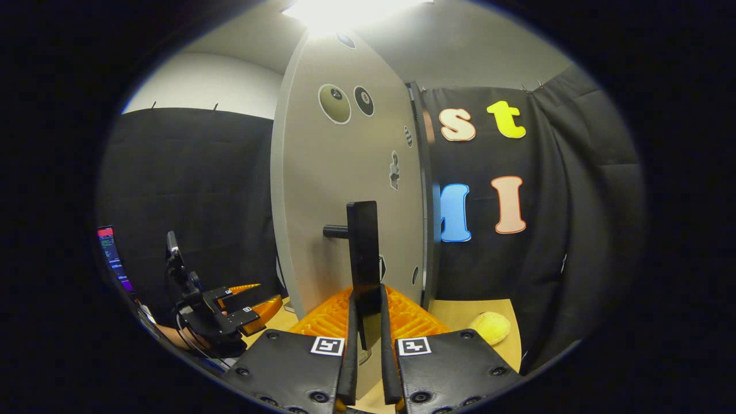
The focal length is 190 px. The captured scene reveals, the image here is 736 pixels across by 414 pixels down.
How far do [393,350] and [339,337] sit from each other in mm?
29

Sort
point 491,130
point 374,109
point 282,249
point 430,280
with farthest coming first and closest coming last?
point 491,130, point 430,280, point 374,109, point 282,249

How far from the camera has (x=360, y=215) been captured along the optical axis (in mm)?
113

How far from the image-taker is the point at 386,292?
12.9cm

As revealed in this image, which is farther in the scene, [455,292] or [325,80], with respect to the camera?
[455,292]

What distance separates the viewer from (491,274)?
0.687 m

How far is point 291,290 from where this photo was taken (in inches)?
4.18

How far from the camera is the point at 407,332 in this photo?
80 mm

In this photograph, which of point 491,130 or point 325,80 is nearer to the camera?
point 325,80

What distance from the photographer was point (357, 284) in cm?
11.1

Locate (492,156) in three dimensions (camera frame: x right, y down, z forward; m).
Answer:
(0.591, -0.300, 0.698)

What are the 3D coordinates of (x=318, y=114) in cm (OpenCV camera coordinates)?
(-4.0, -8.8, 12.4)

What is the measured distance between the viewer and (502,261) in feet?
2.190

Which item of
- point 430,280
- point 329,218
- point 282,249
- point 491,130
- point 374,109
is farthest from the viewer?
point 491,130

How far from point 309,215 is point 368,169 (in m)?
0.092

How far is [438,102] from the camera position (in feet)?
2.640

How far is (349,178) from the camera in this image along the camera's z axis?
0.513 feet

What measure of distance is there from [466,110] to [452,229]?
72.1 centimetres

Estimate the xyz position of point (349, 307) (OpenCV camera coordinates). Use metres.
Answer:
(-0.013, 0.072, 0.105)

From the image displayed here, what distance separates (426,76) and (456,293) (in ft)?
4.937

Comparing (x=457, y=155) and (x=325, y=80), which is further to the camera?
(x=457, y=155)

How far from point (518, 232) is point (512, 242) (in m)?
0.064

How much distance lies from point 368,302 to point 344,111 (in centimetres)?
18.9
